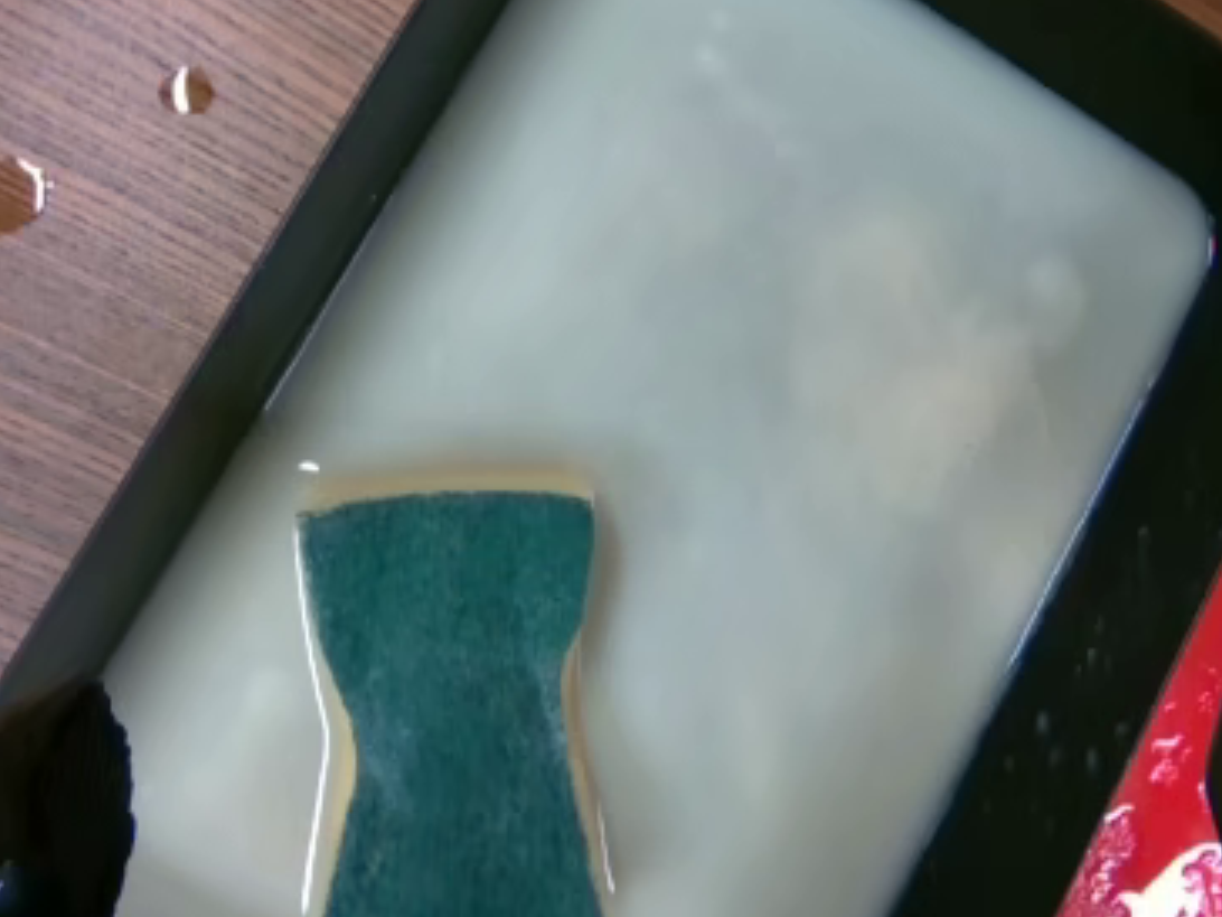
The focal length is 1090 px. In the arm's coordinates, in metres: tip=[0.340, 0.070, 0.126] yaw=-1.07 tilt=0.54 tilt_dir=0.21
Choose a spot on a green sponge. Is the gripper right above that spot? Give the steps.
Green sponge: at (448, 572)
Where the gripper would land: (564, 565)
Gap right in the picture ≈ -0.021 m
Gap up in the picture ≈ -0.001 m
Picture right, in the arm's axes = (cos(yaw), sin(yaw)) = (cos(-1.07), sin(-1.07)) = (0.480, -0.877)
Picture up, in the arm's axes = (-sin(yaw), cos(yaw)) = (0.877, 0.480)
Move = gap right · picture right + gap up · picture up = -0.021 · (0.480, -0.877) + (-0.001) · (0.877, 0.480) = (-0.011, 0.018) m
New position = tip + move = (0.340, 0.070) + (-0.011, 0.018) = (0.329, 0.088) m
Distance to move = √((-0.011)² + 0.018²) = 0.021 m
Lined up (within 0.02 m)? 0.021 ≥ 0.02, so no
